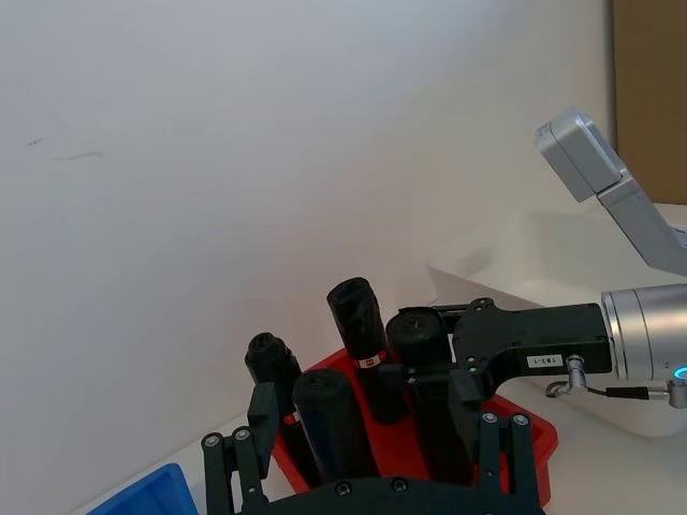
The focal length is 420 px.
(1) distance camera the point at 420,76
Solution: 578mm
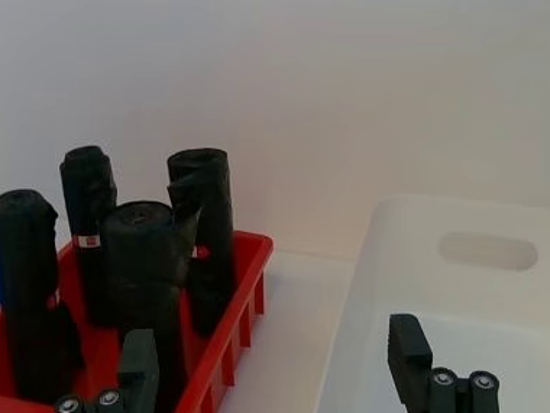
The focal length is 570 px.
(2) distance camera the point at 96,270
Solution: 486mm
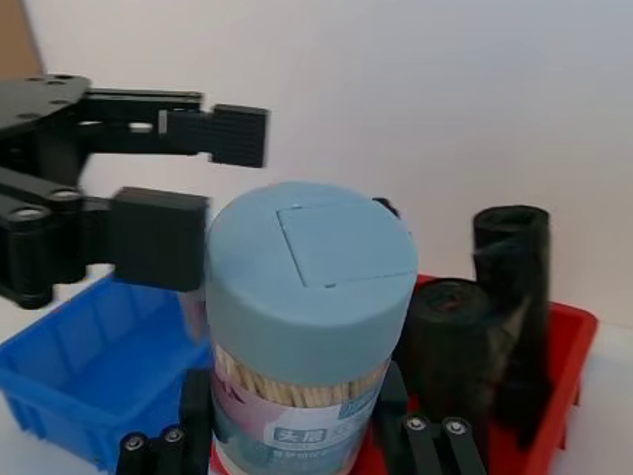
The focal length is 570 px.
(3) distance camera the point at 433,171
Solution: 554mm
